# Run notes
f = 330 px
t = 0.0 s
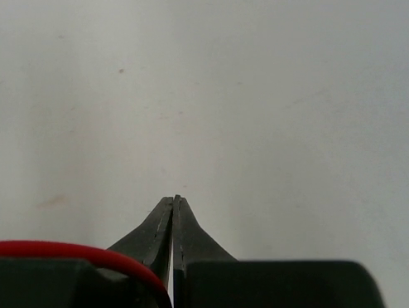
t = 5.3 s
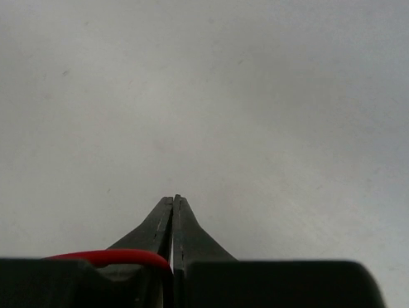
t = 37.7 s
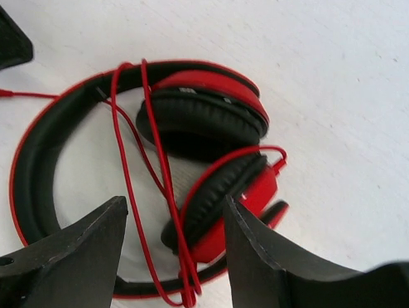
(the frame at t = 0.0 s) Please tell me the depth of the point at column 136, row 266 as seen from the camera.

~2.7 inches

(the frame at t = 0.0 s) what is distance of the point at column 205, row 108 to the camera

~15.4 inches

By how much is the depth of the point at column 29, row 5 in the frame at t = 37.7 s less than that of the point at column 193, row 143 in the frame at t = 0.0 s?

3.5 inches

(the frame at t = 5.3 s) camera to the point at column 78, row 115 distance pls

~9.9 inches

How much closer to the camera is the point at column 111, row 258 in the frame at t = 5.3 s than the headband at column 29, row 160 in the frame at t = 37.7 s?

5.7 inches

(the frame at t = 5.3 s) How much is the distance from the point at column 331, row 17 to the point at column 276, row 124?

~3.3 inches

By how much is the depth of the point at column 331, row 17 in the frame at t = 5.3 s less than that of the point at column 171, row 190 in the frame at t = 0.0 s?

4.3 inches

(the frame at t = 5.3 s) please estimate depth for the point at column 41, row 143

~9.9 inches

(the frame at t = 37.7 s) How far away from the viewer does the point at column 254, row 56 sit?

~11.8 inches

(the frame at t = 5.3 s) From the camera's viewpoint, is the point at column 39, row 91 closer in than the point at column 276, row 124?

nope

